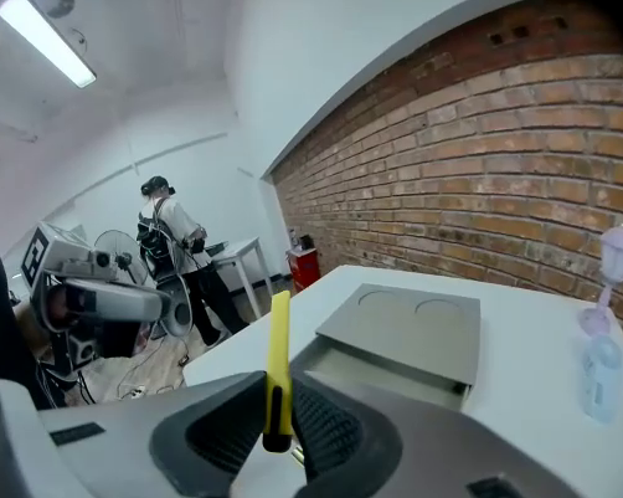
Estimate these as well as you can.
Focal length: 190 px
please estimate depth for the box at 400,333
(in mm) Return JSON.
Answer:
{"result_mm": 249}
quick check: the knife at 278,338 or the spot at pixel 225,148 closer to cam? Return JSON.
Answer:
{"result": "knife at 278,338"}
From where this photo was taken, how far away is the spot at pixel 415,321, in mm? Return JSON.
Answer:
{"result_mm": 265}
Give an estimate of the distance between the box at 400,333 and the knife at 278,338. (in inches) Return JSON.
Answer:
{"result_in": 8.4}
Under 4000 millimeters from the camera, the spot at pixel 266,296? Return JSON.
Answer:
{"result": true}
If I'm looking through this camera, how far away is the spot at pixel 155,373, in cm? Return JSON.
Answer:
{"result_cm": 108.8}
